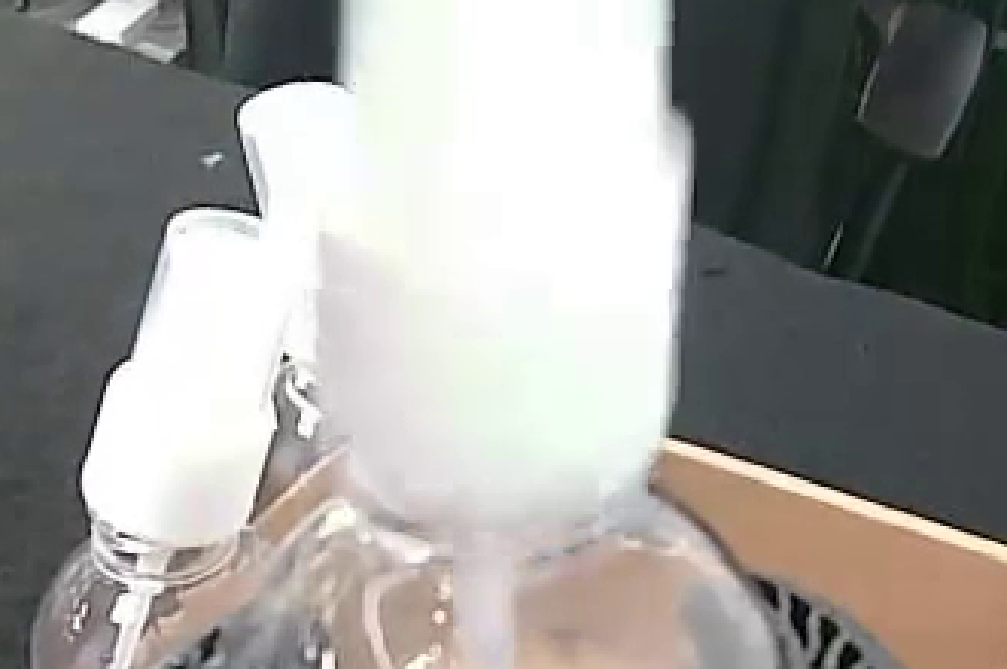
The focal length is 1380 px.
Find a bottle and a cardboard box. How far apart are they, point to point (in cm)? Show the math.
Bottle: at (184, 433), depth ≈ 19.0 cm
Cardboard box: at (959, 606), depth ≈ 29.4 cm
Offset across the image ≈ 14.1 cm
Depth offset = 29.4 − 19.0 = 10.4 cm
Straight-line distance = √(offset across the image² + depth offset²) = √(14.1² + 10.4²) = 17.5 cm
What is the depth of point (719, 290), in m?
0.462
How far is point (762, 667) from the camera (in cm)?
10.9
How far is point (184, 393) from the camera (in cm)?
18.8
